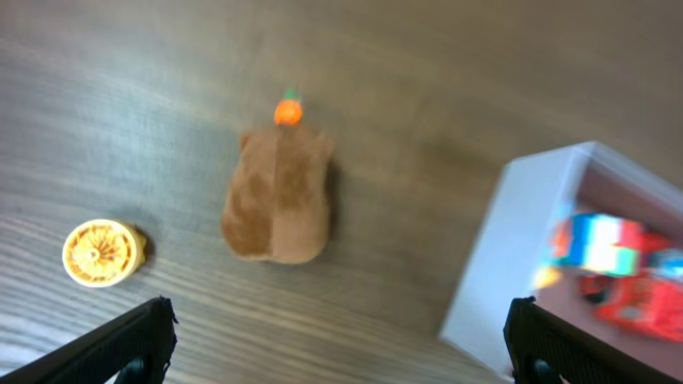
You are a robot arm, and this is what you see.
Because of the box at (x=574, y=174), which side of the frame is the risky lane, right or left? Right.
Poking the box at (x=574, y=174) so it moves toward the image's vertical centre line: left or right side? Right.
